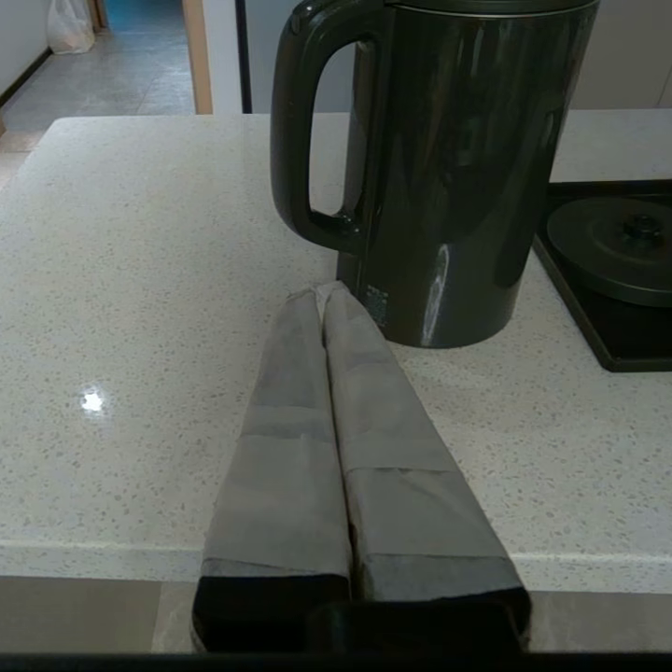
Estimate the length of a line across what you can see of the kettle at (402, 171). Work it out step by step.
Real span: about 17.3 cm
Endpoints: (269, 169), (549, 175)
Span in pixels = sqrt((549 - 269)^2 + (175 - 169)^2) = 280 px
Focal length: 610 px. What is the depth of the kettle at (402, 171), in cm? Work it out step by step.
Depth = focal length * real span / span in pixels = 610 * 17.3 / 280 = 37.7 cm
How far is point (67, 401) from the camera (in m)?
0.434
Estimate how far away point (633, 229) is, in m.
0.504
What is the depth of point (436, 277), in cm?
41.3
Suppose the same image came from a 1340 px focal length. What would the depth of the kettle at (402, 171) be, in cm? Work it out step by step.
Depth = focal length * real span / span in pixels = 1340 * 17.3 / 280 = 82.8 cm
